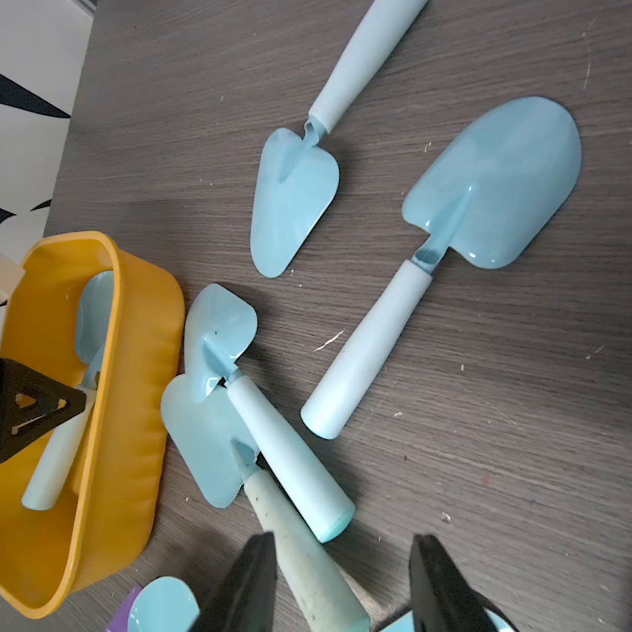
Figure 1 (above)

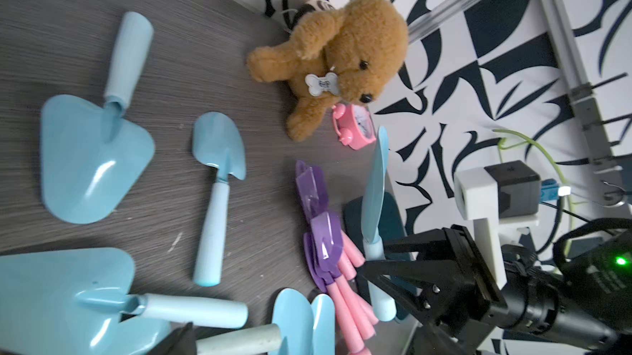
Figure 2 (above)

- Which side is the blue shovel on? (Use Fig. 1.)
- right
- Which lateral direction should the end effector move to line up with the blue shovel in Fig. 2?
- left
